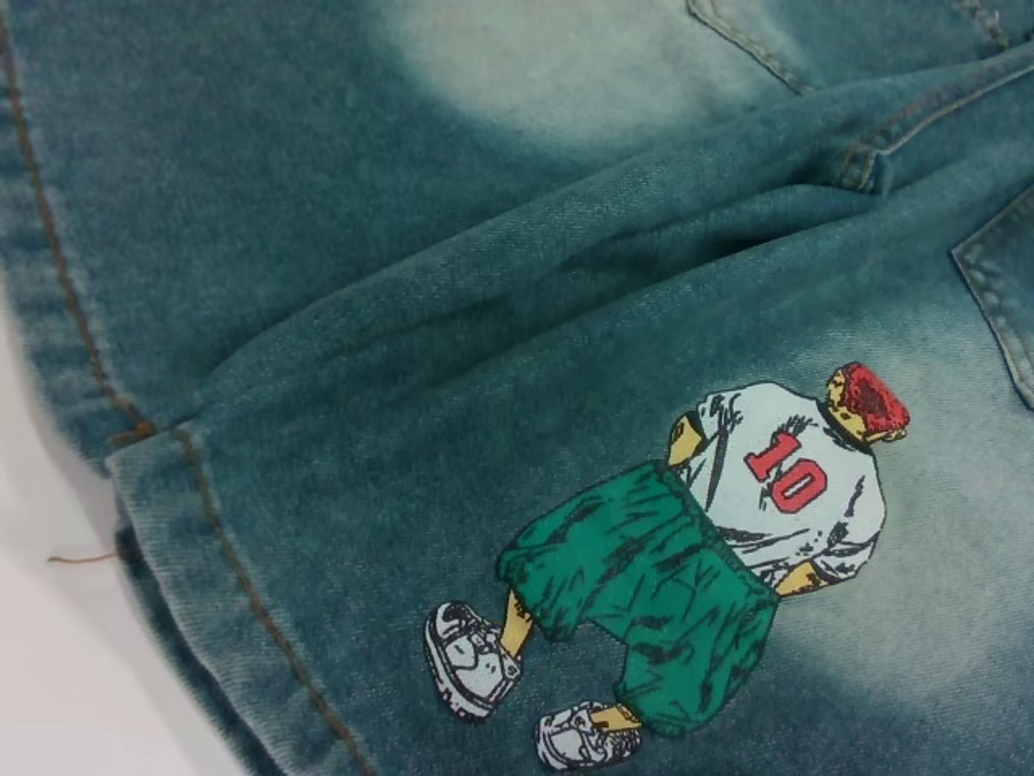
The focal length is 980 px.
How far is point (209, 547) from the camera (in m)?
0.20
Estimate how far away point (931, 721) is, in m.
0.24
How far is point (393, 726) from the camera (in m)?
0.20
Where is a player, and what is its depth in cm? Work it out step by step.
Pixel: (695, 566)
Edge pixels: (610, 482), (761, 651)
Apparent size = sqrt((761 - 610)^2 + (651 - 482)^2) = 227 px
True size: about 5.3 cm
Depth = focal length * true size / apparent size = 980 * 5.3 / 227 = 22.9 cm
